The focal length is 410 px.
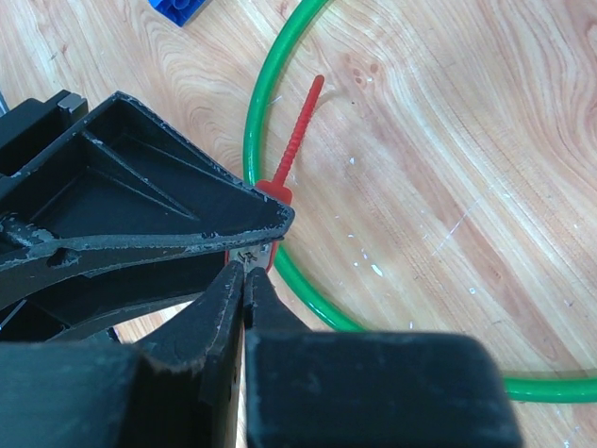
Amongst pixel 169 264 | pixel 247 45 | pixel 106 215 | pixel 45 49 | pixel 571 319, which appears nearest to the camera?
pixel 106 215

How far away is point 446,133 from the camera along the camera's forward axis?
9.60 inches

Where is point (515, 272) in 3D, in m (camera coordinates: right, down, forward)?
(0.119, 0.027, 0.234)

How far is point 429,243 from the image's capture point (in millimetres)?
248

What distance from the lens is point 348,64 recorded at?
0.261m

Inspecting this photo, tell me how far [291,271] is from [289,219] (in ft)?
0.391

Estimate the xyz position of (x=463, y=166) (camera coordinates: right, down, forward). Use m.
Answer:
(0.094, -0.033, 0.241)

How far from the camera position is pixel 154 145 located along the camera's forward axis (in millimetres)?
152

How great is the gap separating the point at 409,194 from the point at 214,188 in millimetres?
140

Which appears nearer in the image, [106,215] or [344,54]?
[106,215]

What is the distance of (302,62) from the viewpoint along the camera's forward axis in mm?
271

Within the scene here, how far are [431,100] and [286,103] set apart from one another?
92 mm

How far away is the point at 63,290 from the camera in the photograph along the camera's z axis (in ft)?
0.493

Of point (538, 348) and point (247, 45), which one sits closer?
point (538, 348)

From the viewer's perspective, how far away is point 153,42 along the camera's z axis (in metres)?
0.309

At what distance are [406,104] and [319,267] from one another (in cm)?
11.5

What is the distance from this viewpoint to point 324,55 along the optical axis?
266 millimetres

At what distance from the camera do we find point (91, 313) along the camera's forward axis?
0.492 feet

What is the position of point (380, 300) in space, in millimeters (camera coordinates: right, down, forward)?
(50, 47, 257)

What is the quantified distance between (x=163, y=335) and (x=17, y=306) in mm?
99

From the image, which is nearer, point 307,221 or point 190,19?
point 307,221

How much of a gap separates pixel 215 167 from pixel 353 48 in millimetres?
156

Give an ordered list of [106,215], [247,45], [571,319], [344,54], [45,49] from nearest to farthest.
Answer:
[106,215] → [571,319] → [344,54] → [247,45] → [45,49]
